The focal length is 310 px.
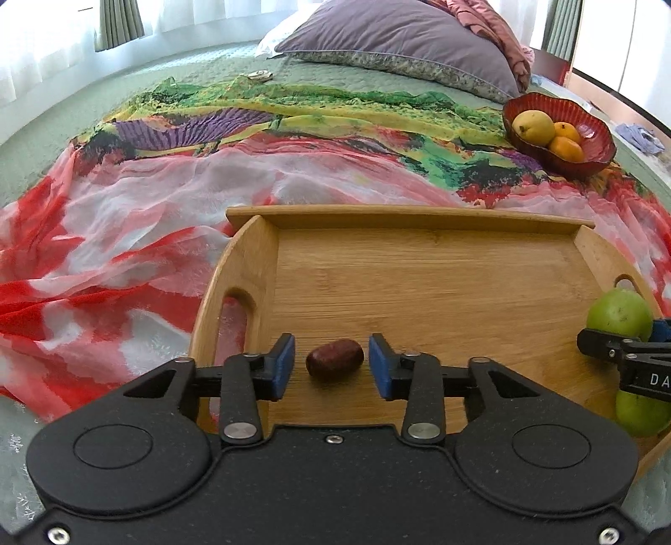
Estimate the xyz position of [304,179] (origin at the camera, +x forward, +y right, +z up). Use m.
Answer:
(0.281, -0.027, 0.079)

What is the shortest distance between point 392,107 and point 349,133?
185mm

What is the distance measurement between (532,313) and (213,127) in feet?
1.417

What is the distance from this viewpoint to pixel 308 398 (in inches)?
6.25

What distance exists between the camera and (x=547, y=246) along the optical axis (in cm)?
25.0

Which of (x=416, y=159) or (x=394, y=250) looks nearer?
(x=394, y=250)

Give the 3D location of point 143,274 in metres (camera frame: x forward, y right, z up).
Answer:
(0.199, -0.140, -0.007)

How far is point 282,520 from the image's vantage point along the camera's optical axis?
0.121 ft

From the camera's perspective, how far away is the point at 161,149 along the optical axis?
1.156 feet

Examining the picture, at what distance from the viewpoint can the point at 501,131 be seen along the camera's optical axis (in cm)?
43.1

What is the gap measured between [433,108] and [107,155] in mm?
526

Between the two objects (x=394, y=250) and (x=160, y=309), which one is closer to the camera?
(x=160, y=309)

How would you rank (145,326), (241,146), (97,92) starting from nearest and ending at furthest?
(145,326), (241,146), (97,92)

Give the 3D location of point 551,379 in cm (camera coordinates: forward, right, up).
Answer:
(16.3, 14.7, -7.8)

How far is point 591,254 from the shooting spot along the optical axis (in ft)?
0.779

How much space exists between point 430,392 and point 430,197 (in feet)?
0.814

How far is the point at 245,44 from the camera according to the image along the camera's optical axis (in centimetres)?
107.5

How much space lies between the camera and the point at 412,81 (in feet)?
2.153

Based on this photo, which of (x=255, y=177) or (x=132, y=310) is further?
(x=255, y=177)

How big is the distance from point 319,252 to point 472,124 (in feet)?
1.267

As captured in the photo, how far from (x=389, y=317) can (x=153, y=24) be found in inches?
67.24

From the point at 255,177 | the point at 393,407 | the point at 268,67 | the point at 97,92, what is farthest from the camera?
the point at 97,92

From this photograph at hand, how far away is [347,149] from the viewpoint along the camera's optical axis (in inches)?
13.81
